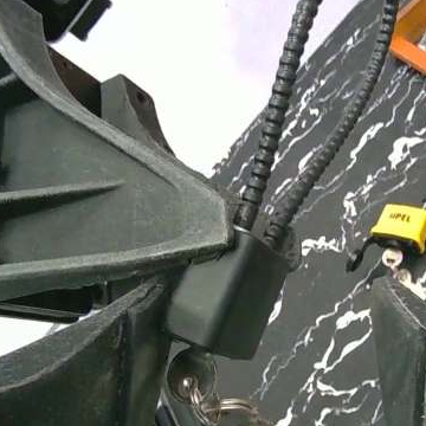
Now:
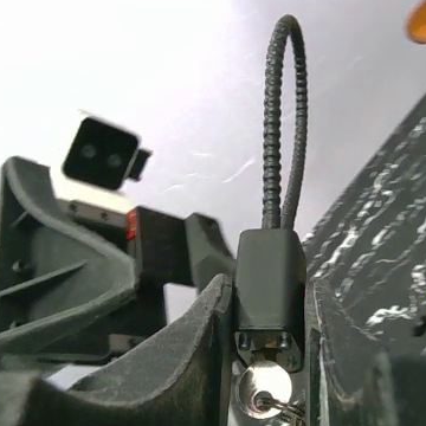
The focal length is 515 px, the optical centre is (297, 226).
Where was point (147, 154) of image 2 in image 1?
moved
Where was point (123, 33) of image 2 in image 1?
out of view
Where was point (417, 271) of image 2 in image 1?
[348, 200]
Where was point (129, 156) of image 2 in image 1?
moved
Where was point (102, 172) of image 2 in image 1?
moved
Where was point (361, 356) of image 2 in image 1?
on the gripper
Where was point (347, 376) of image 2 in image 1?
on the gripper
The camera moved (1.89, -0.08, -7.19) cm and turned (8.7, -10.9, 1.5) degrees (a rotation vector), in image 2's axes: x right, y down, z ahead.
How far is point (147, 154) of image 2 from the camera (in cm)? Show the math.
Same point in image 1: it moved, so can't triangulate
Estimated depth ≈ 35.3 cm
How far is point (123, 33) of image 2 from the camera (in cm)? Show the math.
Same point in image 1: out of view, so can't triangulate
Estimated depth ≈ 68.4 cm
